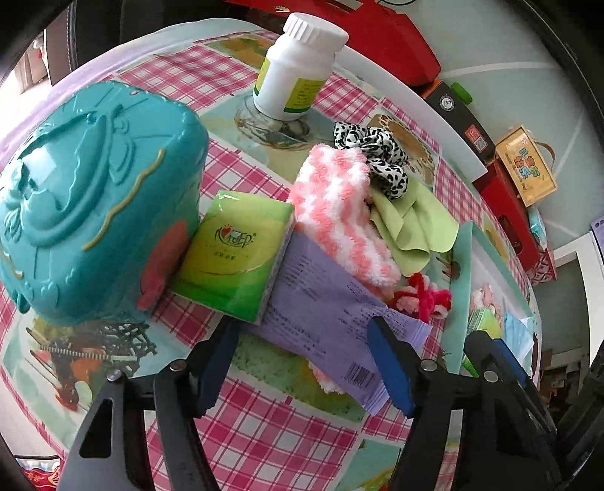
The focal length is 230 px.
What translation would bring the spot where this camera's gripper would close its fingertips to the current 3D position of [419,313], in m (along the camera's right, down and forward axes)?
(0.084, 0.003, 0.016)

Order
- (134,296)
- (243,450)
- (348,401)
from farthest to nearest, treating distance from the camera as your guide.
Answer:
(348,401), (243,450), (134,296)

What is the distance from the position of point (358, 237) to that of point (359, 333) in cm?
5.4

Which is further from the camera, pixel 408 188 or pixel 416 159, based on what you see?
pixel 416 159

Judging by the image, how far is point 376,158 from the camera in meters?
0.16

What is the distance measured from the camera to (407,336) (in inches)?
4.72

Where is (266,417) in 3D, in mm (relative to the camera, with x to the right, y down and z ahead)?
(-20, 91, 111)

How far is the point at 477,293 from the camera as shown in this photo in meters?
0.19

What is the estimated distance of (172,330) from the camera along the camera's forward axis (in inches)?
4.33

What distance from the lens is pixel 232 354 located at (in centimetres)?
10.0

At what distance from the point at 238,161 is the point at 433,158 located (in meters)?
0.28

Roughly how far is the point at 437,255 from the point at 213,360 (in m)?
0.22

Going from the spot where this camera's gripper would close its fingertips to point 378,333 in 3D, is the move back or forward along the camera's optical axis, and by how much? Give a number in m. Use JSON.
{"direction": "back", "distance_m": 0.028}

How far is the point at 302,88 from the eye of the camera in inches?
6.02

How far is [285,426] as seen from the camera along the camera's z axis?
11.2cm

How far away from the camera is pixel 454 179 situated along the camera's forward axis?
290 mm

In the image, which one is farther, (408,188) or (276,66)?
(408,188)

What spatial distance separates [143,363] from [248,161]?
0.15m

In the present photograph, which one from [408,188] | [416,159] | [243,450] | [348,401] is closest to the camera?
[243,450]

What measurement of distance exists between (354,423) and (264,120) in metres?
0.26

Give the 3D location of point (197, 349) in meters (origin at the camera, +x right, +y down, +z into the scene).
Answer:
(-0.041, 0.036, 0.081)

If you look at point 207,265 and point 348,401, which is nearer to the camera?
point 207,265

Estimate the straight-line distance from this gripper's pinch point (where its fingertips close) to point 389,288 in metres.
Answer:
0.06

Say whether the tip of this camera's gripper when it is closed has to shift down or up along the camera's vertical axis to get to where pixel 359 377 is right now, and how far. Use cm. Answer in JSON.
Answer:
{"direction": "down", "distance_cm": 2.8}

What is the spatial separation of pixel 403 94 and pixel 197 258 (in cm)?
44.1

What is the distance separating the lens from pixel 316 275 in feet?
0.39

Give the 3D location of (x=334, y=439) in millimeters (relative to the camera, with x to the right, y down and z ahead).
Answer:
(22, 119, 119)
